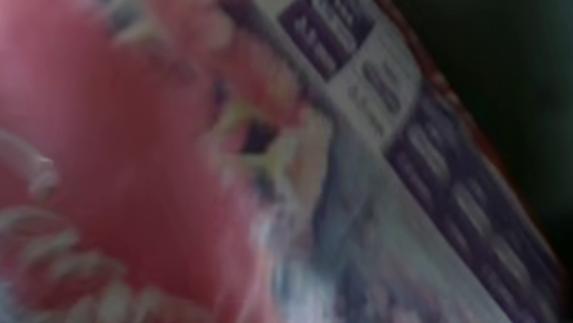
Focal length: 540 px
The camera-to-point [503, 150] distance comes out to 11.5 centimeters.
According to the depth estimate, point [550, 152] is 11.2 centimeters from the camera.
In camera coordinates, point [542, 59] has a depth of 10.5 centimeters.
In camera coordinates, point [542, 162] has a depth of 11.4 centimeters.
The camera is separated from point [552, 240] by 12.0 centimeters.
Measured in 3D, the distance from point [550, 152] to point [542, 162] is 0.3 centimeters.
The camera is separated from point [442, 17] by 10.6 centimeters.
